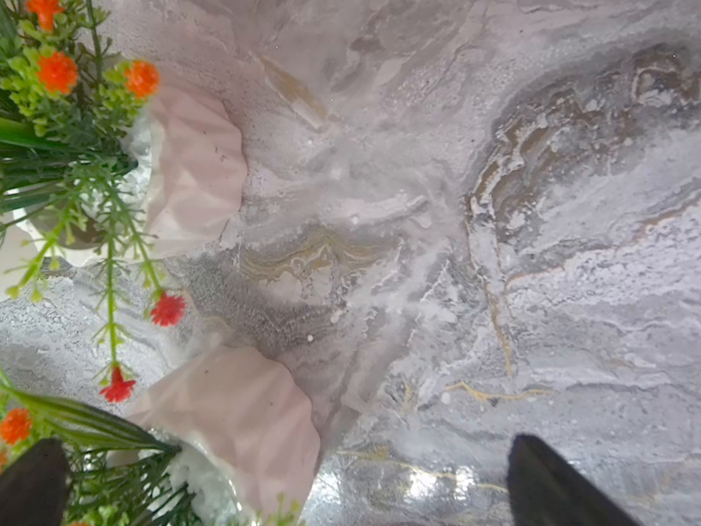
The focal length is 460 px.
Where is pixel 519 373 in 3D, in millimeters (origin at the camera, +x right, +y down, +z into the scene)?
(75, 46, 233)

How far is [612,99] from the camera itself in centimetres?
21.3

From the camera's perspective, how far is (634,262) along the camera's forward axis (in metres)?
0.220

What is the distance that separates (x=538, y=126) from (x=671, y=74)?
54 mm

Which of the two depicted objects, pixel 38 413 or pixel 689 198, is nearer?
pixel 38 413

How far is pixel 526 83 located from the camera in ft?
0.712

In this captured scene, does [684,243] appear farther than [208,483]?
Yes

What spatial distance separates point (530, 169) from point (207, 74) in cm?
17.2

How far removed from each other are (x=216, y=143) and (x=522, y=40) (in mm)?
148

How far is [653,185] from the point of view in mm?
215

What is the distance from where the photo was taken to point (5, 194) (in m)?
0.138

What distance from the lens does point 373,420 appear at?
24.6cm

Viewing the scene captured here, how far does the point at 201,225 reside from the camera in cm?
21.0

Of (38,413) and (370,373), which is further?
(370,373)

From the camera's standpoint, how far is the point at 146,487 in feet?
0.553

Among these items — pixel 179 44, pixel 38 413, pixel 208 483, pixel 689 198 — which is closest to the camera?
pixel 38 413

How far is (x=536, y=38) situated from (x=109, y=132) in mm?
189

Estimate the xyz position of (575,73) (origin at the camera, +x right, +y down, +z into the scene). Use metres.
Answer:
(0.098, -0.080, 0.214)

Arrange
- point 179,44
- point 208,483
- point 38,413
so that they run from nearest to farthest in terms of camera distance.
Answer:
1. point 38,413
2. point 208,483
3. point 179,44

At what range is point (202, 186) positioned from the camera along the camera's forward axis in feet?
0.636

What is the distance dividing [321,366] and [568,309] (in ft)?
0.389

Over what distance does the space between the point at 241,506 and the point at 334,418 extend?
0.084 meters

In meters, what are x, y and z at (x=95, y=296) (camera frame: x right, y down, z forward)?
(-0.159, 0.020, 0.267)
